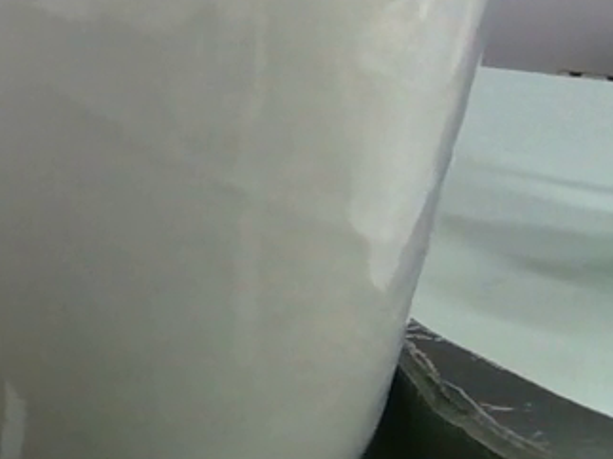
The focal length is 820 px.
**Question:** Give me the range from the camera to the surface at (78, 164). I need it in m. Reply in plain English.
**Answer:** From the lens, the surface at (78, 164) is about 0.062 m away.

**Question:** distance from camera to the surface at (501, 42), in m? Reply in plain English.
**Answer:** The depth of the surface at (501, 42) is 0.825 m.

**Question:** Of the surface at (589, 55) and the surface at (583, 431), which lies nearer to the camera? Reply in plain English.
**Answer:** Of the surface at (583, 431) and the surface at (589, 55), the one nearer the lens is the surface at (583, 431).

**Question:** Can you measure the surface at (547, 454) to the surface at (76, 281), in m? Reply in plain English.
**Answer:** The direct distance between the surface at (547, 454) and the surface at (76, 281) works out to 0.043 m.

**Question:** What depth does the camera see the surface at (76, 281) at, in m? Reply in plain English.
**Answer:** The surface at (76, 281) appears at a camera distance of 0.067 m.

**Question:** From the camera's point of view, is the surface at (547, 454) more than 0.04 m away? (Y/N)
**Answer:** Y

